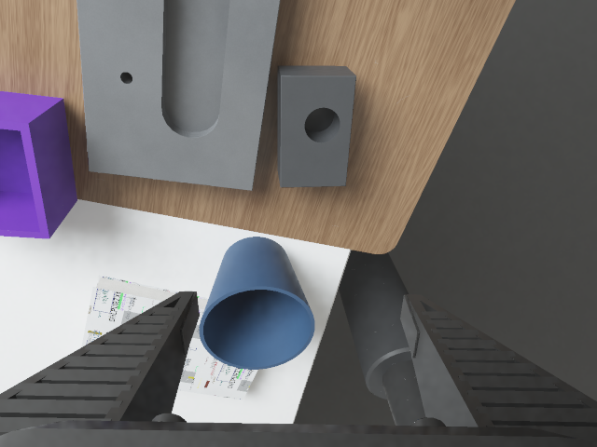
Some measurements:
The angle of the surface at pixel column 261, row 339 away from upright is 9 degrees.
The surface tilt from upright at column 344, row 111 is 90 degrees.
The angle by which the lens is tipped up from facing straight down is 32 degrees.
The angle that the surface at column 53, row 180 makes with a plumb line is 0 degrees.
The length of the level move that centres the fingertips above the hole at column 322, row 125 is 0.04 m.
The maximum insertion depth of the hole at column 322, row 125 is 0.02 m.
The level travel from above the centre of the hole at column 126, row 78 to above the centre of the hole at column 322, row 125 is 0.13 m.
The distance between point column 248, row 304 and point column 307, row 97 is 0.20 m.
